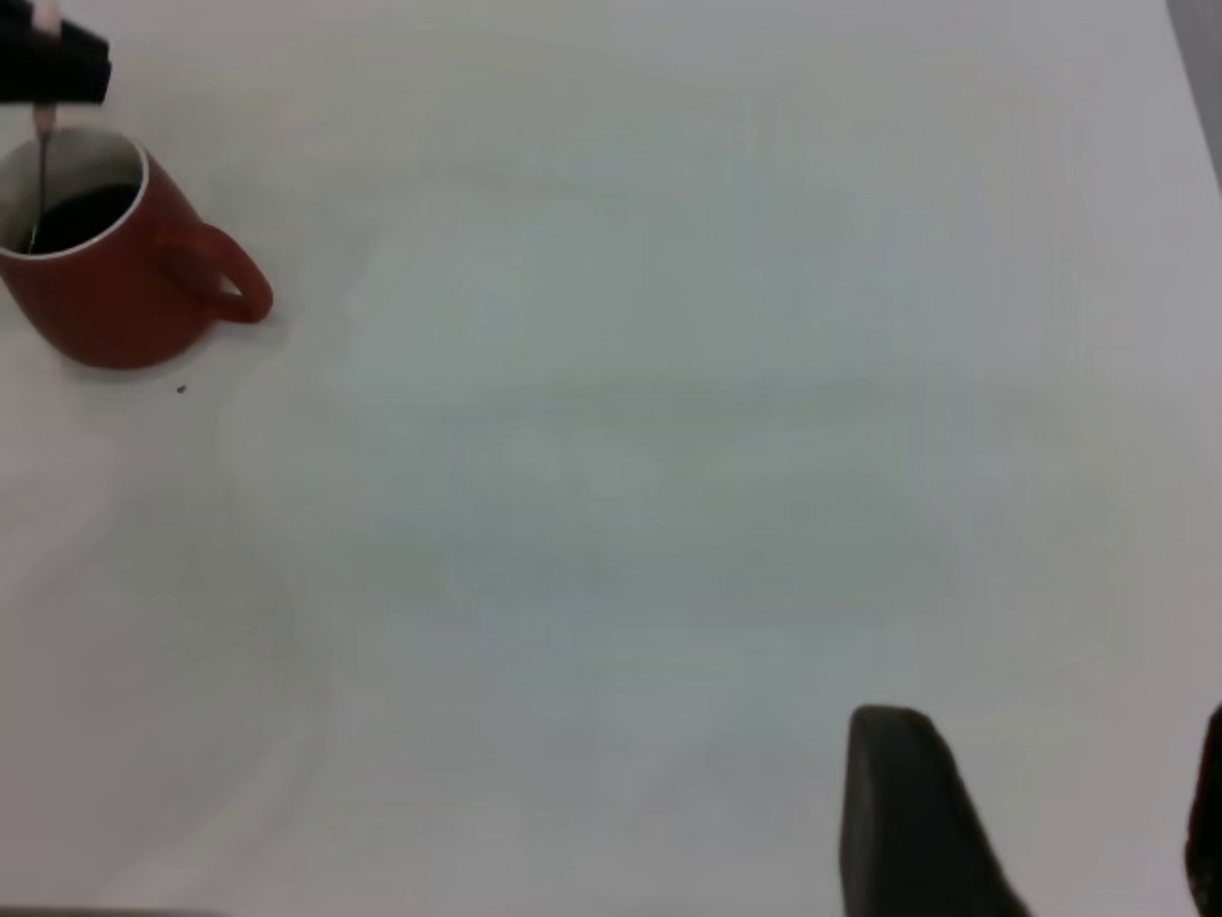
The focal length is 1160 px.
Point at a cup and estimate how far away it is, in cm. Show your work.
Location: (107, 270)
Edges: (39, 330), (180, 191)
Size in the image = √((180 - 39)² + (330 - 191)²) = 198 px
True size ≈ 9.5 cm
Depth = focal length · true size / size in the image = 1160 · 9.5 / 198 = 55.7 cm
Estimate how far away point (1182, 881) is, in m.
0.456
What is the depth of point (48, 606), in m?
0.532
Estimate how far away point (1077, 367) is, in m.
0.580
